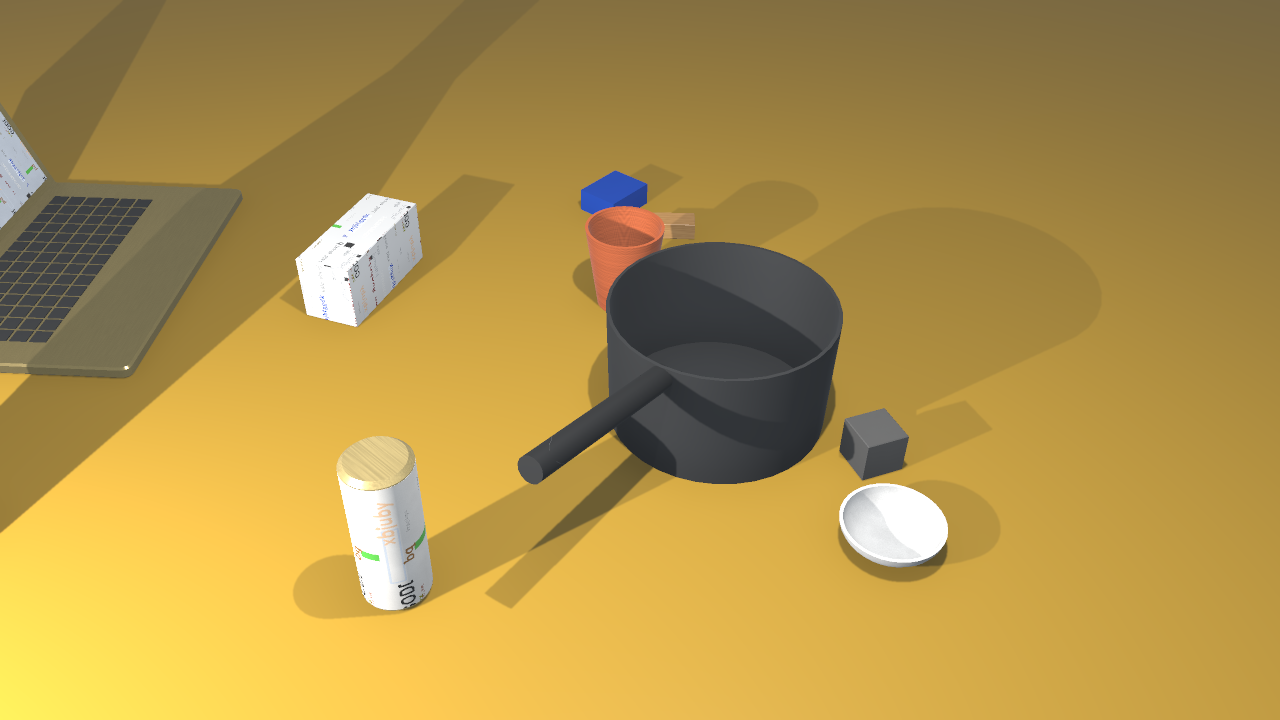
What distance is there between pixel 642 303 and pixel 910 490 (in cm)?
29.4

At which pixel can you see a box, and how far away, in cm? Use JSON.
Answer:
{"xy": [360, 259], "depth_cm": 107.8}

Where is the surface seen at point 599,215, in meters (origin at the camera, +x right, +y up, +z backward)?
(-0.040, 0.144, -1.112)

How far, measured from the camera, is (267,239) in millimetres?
1223

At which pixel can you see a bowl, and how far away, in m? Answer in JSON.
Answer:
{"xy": [893, 525], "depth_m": 0.902}

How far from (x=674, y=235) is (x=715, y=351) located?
0.209 meters

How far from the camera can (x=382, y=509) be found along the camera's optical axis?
760 mm

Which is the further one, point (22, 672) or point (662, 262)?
point (662, 262)

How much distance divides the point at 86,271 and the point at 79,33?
0.689 m

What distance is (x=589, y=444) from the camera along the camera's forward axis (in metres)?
0.797

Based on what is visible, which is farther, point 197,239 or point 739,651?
point 197,239

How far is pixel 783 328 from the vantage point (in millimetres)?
1046

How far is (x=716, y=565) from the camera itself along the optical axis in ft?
2.857

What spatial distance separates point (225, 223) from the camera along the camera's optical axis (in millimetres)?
1238

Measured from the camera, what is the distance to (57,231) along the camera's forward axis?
1206 mm

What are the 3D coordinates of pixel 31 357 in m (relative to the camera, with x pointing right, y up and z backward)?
(-0.565, 0.002, -1.037)

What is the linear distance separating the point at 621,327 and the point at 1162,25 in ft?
4.010

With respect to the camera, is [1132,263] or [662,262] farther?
[1132,263]

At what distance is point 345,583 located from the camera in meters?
0.850
